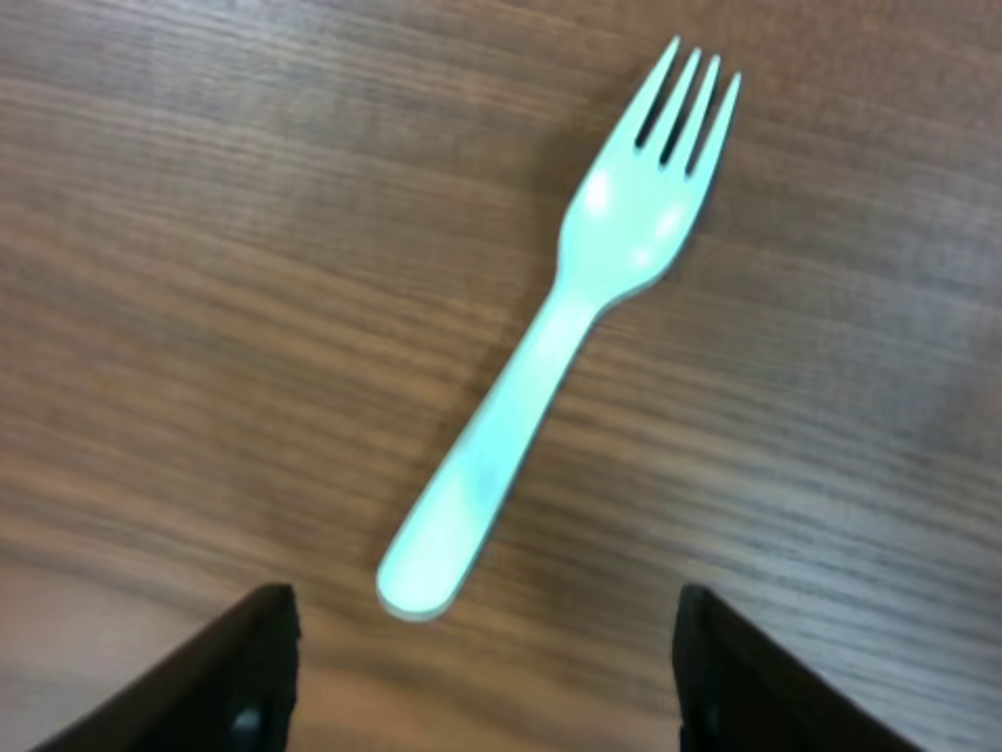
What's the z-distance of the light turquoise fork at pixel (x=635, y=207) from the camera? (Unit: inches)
about 5.7 in

